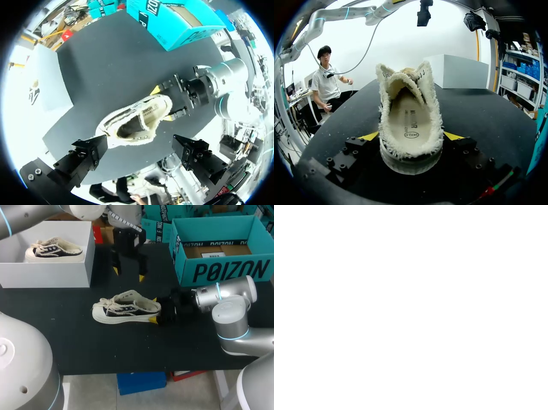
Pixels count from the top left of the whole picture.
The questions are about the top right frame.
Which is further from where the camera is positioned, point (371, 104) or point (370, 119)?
point (371, 104)

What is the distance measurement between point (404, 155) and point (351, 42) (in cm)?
173.4

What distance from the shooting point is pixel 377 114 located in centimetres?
18.6

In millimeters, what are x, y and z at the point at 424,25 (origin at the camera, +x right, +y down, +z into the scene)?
(27, -158, 136)

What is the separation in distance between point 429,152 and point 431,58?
18.74 inches

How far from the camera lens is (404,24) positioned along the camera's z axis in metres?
1.011

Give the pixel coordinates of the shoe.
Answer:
(409, 116)

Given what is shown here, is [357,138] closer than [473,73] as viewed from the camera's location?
Yes

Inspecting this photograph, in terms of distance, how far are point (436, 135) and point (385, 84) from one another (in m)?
0.090

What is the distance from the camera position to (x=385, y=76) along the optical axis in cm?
12.7

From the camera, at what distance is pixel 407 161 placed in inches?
2.44

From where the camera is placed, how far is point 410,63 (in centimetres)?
129.6

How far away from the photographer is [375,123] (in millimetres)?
157

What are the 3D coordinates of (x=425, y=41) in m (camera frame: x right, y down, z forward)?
(0.210, -0.903, 1.118)

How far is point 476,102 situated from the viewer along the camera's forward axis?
22.9 centimetres

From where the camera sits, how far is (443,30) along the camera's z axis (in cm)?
96.8

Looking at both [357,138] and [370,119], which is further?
[370,119]

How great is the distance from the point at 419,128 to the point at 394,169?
0.059 meters
